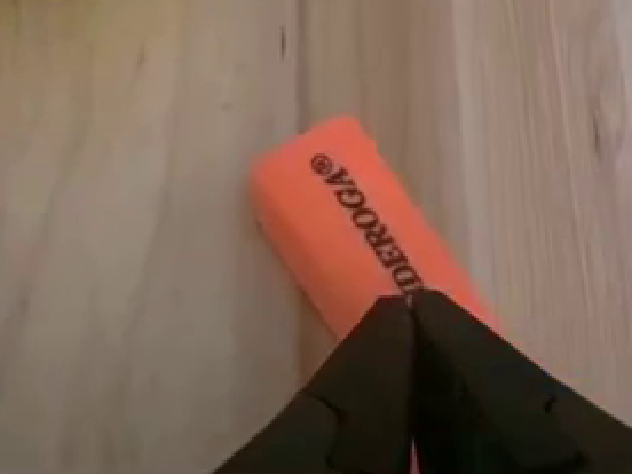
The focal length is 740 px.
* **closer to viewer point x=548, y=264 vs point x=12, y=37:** point x=12, y=37
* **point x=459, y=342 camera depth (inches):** 3.4
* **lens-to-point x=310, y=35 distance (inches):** 5.4
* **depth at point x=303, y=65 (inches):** 5.3
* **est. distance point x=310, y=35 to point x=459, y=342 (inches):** 2.9
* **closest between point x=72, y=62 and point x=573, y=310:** point x=72, y=62
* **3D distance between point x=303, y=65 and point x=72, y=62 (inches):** 1.6
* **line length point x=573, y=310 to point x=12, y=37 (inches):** 4.3
